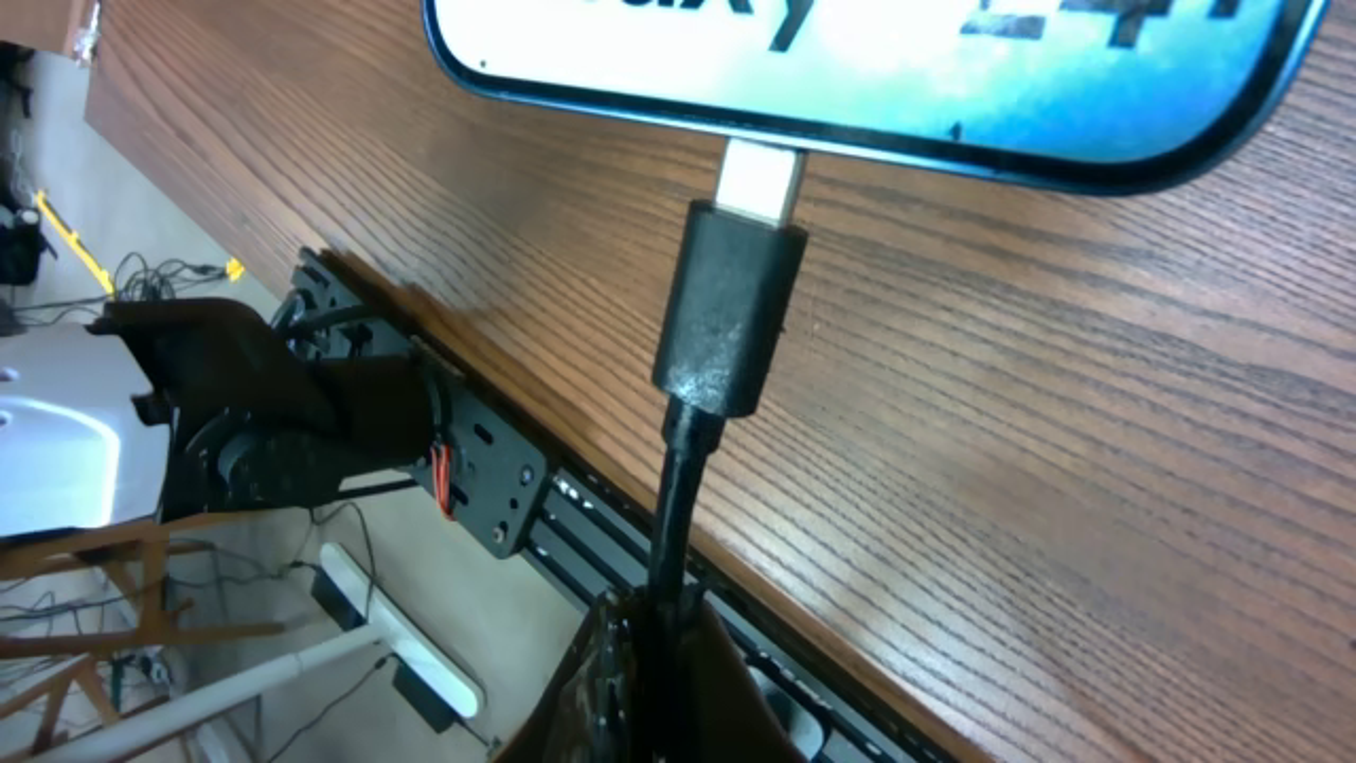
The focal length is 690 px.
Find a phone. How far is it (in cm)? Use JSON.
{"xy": [1090, 96], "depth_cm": 4.8}
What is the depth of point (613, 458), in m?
0.356
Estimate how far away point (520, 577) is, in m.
1.597
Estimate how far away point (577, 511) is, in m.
0.350
